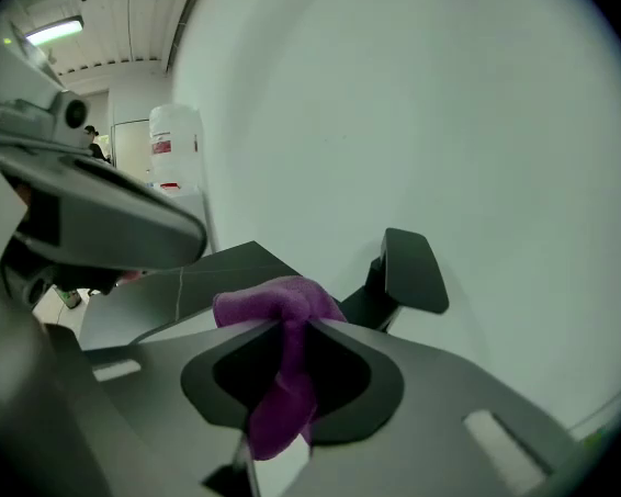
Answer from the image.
(1) How far is the surface at (283,173) from me, looking through this camera? Use m. No need to be exact.
Solution: 0.30m
(2) Let me know the depth of the surface at (348,106). Use m. No need to be exact.
Solution: 0.17m
(3) The surface at (237,256): more than 0.6m from the lens or not?
Solution: no
(4) What distance is the surface at (191,138) from the camera at? Use m. No need to be exact.
Solution: 0.68m
(5) Looking at this photo, is the surface at (288,168) farther from the camera than the surface at (332,150)?
Solution: yes
